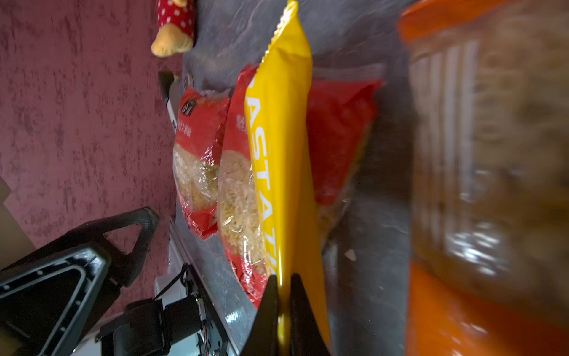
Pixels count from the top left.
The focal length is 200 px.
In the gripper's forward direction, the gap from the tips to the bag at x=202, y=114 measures 0.22 m.
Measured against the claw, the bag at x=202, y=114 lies left.
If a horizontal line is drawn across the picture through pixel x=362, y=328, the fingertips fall above it.
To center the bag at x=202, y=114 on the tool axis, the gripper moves 0.10 m to the left and 0.03 m up.
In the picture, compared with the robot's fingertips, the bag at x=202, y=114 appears higher.
